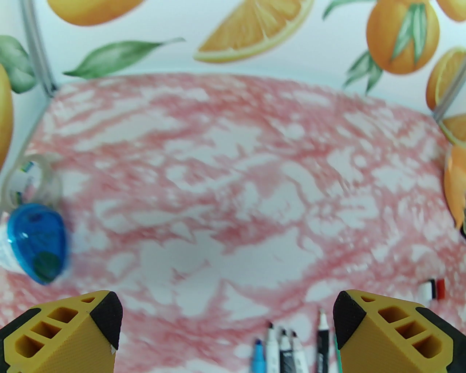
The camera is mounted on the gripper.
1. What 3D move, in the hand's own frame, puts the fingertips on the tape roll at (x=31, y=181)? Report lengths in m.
Left 0.267 m; down 0.030 m; forward 0.189 m
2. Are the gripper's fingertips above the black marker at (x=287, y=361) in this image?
Yep
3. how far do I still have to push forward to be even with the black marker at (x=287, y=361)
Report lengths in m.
0.036 m
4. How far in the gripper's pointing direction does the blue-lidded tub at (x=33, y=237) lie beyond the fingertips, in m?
0.101 m
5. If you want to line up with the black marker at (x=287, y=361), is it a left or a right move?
Right
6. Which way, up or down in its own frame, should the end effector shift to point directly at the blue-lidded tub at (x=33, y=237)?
Down
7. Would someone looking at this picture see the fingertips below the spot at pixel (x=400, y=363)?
Nope
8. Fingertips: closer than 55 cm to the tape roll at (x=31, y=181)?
Yep
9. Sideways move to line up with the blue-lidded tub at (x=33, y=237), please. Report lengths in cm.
Left 20.5 cm
